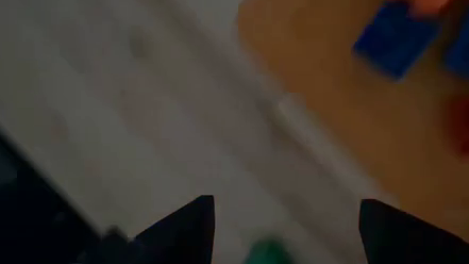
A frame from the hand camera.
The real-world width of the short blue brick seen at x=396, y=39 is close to 31 mm.
